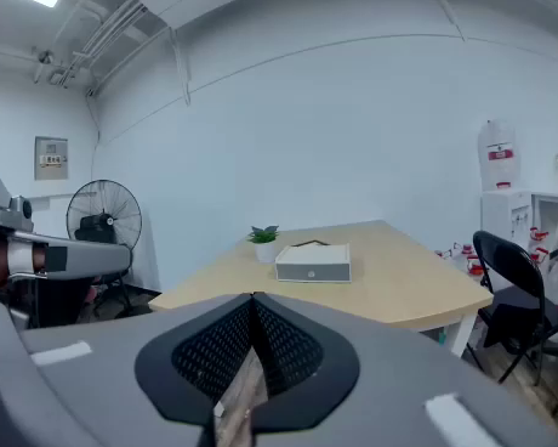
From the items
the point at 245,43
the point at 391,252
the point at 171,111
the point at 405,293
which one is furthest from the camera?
the point at 171,111

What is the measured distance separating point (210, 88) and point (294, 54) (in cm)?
77.4

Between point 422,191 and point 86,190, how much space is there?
9.386 feet

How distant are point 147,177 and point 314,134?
1722mm

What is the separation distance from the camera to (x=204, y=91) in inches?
51.40

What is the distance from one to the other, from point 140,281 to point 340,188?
2535mm

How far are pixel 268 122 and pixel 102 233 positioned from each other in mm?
1864

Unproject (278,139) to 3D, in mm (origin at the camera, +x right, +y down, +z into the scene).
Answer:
(5, -625, 1276)

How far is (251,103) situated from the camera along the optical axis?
1.256 metres

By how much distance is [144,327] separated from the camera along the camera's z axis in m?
0.059

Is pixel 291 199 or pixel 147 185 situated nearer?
pixel 291 199

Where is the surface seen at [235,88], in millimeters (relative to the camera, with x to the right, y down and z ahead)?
(-334, -1119, 1250)

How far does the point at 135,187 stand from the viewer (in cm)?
168.2

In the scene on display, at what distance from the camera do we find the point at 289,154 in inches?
50.54

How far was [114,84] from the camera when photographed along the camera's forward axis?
1.477 metres

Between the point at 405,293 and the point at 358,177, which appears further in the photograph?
the point at 358,177

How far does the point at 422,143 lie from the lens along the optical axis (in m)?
1.071

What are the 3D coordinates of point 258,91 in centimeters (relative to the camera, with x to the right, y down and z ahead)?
(-13.6, -103.5, 122.5)

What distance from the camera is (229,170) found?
1.403 m

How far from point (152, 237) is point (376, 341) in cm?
221.3

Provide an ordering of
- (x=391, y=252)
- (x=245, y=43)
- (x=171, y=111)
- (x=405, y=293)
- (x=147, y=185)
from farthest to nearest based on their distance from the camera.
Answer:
1. (x=147, y=185)
2. (x=171, y=111)
3. (x=245, y=43)
4. (x=391, y=252)
5. (x=405, y=293)

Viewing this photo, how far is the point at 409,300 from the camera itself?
0.403m

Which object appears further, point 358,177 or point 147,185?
point 147,185
